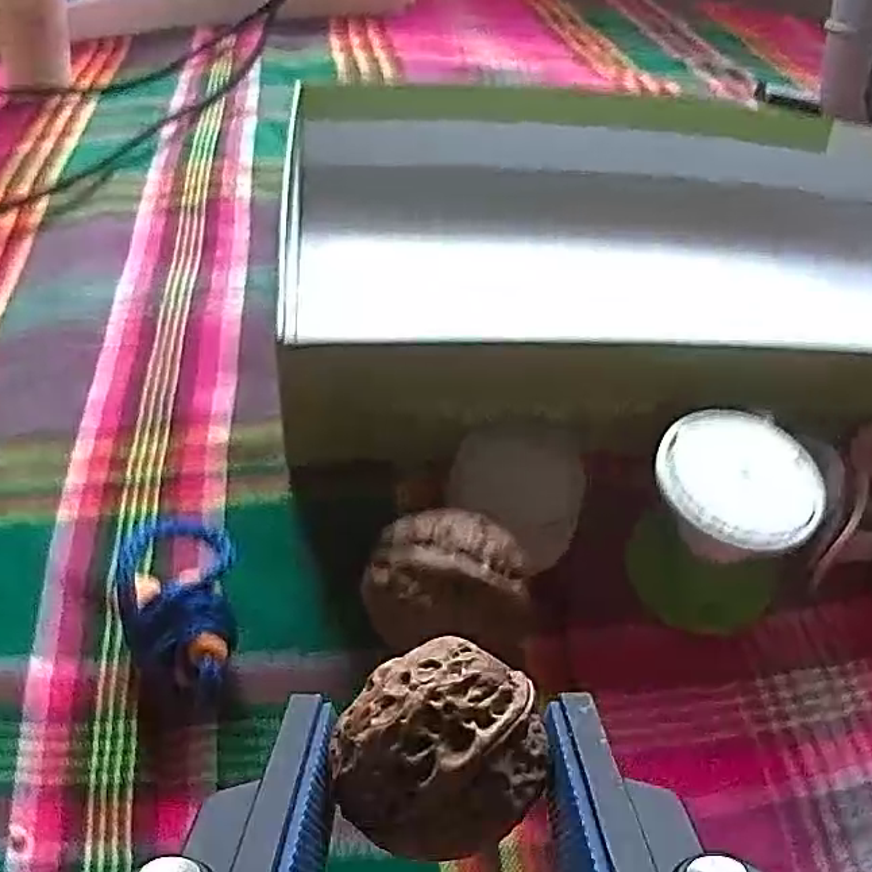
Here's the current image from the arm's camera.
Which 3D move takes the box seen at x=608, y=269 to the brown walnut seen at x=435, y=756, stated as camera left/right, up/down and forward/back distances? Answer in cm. left 5.2; down 10.5; back 14.0
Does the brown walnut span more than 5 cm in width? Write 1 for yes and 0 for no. 0
